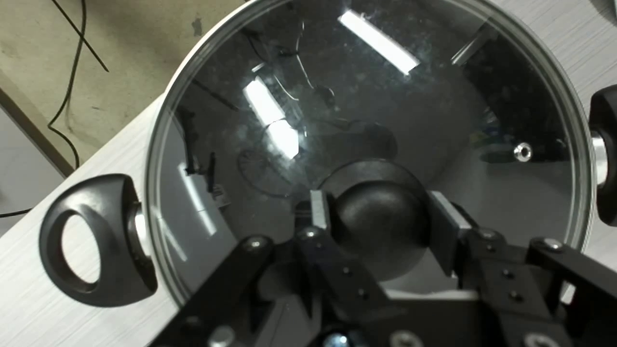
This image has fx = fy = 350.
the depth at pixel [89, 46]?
48.7 inches
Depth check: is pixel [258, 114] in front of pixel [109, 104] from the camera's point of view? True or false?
true
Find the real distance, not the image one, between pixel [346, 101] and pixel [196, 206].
4.5 inches
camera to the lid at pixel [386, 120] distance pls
8.4 inches
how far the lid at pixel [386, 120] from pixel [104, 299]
8.3 inches
